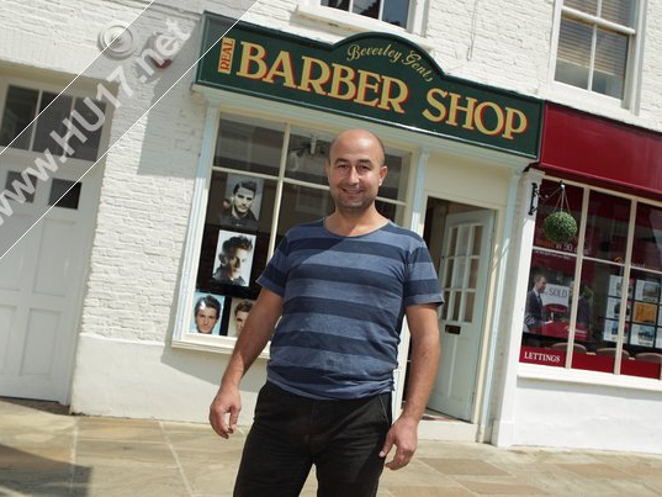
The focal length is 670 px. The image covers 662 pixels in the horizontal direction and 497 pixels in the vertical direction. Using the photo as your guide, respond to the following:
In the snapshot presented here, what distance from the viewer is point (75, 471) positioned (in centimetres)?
456

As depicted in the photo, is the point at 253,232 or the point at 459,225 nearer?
the point at 253,232

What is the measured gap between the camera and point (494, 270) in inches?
287

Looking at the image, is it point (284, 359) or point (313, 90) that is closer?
point (284, 359)

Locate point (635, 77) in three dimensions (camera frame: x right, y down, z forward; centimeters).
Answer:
(373, -210, 810)

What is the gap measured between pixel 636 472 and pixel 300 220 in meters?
4.24

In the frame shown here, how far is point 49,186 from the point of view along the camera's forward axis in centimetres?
687

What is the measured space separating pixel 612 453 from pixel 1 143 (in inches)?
289

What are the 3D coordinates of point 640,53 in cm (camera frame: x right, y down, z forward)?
(380, -239, 812)

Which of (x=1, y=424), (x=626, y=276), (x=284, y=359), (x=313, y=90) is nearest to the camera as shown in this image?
(x=284, y=359)

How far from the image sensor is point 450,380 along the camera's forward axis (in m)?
7.66

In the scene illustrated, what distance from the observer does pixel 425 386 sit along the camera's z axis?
7.88 ft

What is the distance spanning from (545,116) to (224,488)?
199 inches

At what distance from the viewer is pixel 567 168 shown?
724 centimetres

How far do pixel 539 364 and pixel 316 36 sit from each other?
430 centimetres

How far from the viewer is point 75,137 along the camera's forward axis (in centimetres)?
707

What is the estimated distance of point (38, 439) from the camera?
17.2 ft

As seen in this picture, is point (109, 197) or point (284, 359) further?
point (109, 197)

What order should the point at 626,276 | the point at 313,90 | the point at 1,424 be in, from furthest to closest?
the point at 626,276, the point at 313,90, the point at 1,424

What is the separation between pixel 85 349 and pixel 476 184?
4.32m

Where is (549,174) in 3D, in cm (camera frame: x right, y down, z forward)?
(242, -82, 735)

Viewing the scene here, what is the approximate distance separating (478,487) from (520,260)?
109 inches

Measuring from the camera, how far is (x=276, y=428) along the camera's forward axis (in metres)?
2.42
